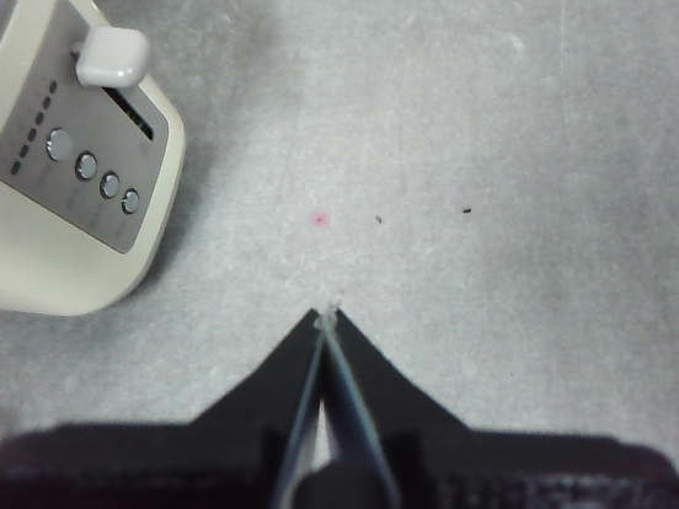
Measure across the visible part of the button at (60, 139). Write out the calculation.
True span ≈ 1.3 cm
Edge pixels: (60, 128), (60, 160)
Span in pixels = 160 − 128 = 32 px
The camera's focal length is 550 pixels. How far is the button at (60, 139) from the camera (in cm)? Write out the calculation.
Distance from the camera = focal length × true span / span in pixels = 550 × 1.3 / 32 = 22.3 cm
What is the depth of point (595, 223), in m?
0.317
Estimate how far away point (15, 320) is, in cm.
34.7
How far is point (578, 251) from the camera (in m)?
0.313
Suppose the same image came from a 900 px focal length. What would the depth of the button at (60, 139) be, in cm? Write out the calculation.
Distance from the camera = focal length × true span / span in pixels = 900 × 1.3 / 32 = 36.6 cm
